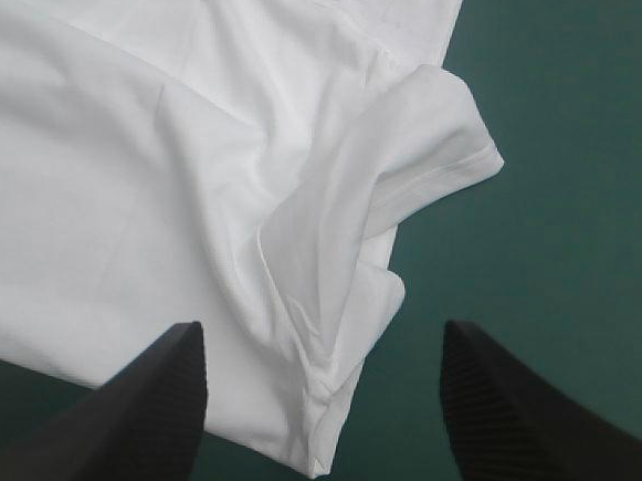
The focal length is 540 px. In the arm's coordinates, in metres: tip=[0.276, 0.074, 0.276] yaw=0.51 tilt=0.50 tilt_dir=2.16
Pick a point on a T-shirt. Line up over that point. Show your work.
T-shirt: at (208, 149)
Going straight down, the gripper lands at: (327, 324)
Error right in the image ≈ -0.068 m
Error up in the image ≈ 0.093 m
Image right, in the arm's axes = (cos(yaw), sin(yaw)) = (cos(0.51), sin(0.51)) = (0.873, 0.488)
Image up, in the arm's axes = (-sin(yaw), cos(yaw)) = (-0.488, 0.873)
Move = error right × image right + error up × image up = -0.068 × (0.873, 0.488) + 0.093 × (-0.488, 0.873) = (-0.105, 0.048) m
Target = tip + move = (0.276, 0.074) + (-0.105, 0.048) = (0.171, 0.122) m
Distance to move = √((-0.105)² + 0.048²) = 0.115 m
Lined up before the move (within 0.02 m)? 0.115 ≥ 0.02, so no
